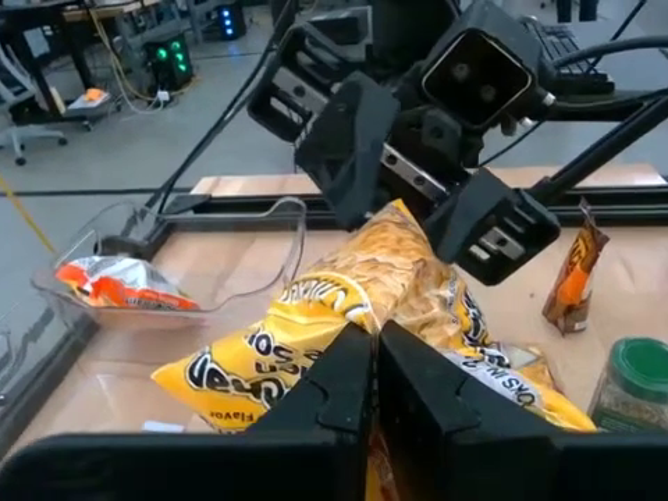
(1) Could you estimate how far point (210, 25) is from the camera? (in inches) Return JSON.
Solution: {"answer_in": 219.4}
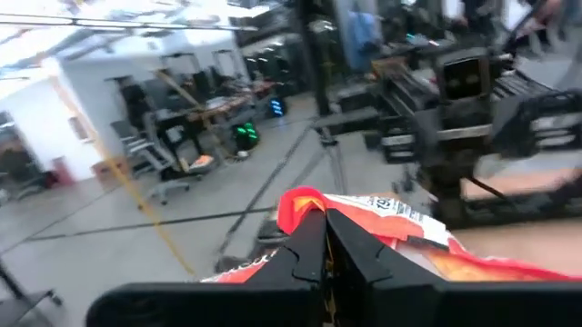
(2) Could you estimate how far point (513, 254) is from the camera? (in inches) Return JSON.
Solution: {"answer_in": 16.4}
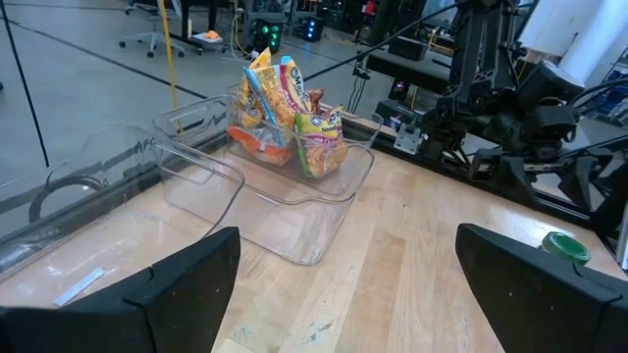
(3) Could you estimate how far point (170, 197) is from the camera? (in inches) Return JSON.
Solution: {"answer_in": 16.4}
